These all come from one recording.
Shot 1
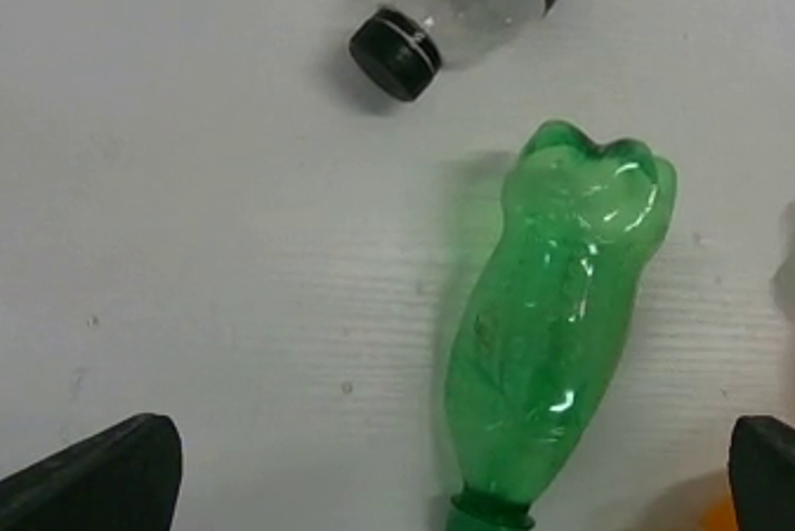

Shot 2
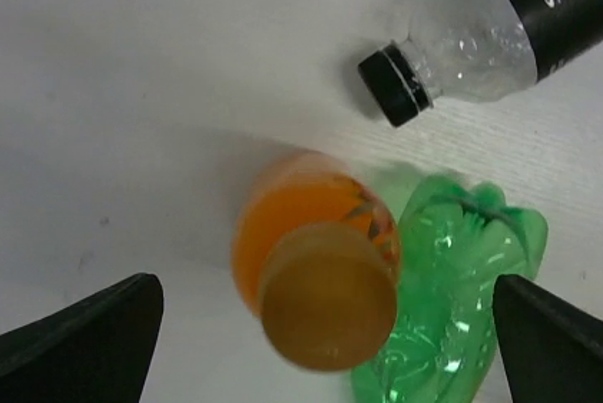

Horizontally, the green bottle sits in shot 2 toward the right.
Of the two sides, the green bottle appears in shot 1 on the right.
